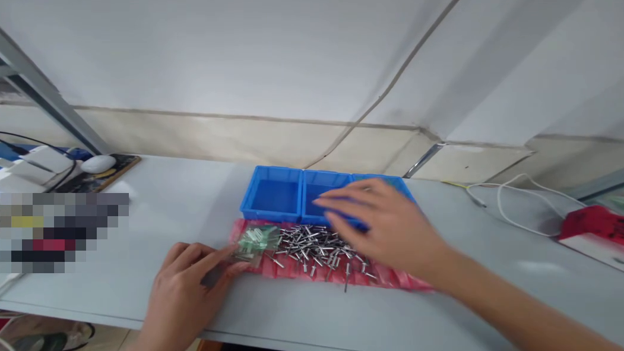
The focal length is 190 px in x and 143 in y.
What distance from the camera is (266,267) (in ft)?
0.777

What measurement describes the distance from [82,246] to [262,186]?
1.137 feet

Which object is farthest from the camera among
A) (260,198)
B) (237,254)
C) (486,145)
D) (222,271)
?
(486,145)

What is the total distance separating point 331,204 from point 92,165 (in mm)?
500

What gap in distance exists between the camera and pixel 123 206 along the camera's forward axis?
0.965 ft

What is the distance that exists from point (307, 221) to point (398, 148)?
0.377 metres

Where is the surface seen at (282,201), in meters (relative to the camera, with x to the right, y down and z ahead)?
(-0.061, 0.071, 0.375)

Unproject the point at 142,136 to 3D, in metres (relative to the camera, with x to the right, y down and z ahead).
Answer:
(-0.480, -0.148, 0.463)

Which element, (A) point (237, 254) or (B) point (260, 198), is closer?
(A) point (237, 254)

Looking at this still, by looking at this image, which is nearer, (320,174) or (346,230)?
(346,230)

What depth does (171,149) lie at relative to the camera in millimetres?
494

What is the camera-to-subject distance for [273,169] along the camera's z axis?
386 mm

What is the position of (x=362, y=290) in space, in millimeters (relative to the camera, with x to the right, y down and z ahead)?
(67, 205, 255)

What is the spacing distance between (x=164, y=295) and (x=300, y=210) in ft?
0.695

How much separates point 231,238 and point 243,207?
68 mm

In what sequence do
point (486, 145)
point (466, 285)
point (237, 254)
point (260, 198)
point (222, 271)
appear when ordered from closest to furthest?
point (466, 285) → point (222, 271) → point (237, 254) → point (260, 198) → point (486, 145)

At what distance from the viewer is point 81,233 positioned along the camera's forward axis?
0.243 meters

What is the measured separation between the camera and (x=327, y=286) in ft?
0.806

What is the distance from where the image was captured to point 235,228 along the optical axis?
0.945ft

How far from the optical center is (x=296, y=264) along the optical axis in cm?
25.1

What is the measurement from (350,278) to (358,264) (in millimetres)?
28

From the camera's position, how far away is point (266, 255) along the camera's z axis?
25.0 centimetres

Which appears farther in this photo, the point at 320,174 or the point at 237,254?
the point at 320,174
